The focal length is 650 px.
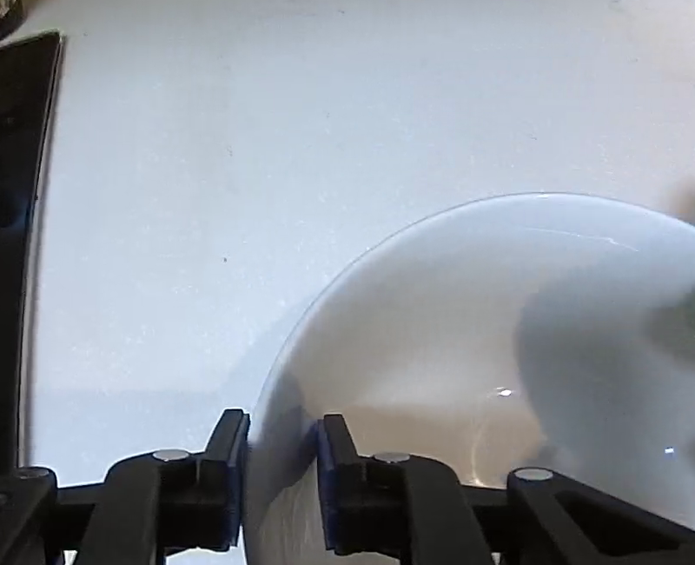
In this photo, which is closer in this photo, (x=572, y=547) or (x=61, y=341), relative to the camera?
(x=572, y=547)

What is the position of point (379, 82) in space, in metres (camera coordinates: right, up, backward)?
(0.016, 0.096, -0.303)

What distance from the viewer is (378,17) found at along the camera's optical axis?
33.3 cm

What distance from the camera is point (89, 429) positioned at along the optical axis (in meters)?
0.208

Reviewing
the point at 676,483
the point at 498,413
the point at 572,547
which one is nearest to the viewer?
the point at 572,547

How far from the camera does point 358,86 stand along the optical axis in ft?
0.989

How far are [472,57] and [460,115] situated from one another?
4.6cm

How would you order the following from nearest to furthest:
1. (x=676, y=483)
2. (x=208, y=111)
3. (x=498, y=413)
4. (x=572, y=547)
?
(x=572, y=547) → (x=676, y=483) → (x=498, y=413) → (x=208, y=111)

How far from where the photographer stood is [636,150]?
0.904ft

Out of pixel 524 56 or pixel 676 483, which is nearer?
pixel 676 483

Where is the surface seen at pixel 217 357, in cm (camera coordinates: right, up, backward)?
(-4.5, -2.6, -22.4)

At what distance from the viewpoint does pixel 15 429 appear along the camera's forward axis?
20.1cm

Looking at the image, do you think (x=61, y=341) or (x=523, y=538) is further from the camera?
(x=61, y=341)

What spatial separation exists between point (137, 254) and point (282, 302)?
0.065m

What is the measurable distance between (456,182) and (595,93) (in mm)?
99

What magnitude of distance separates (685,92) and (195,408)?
0.285m

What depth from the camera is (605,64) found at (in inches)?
12.23

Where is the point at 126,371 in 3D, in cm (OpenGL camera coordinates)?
(-7.8, -3.2, -22.1)

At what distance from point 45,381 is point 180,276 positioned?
0.065 meters

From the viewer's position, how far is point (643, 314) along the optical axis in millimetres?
178

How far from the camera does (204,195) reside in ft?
0.874

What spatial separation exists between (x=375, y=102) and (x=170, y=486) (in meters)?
0.233

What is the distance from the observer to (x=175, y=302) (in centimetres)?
23.7
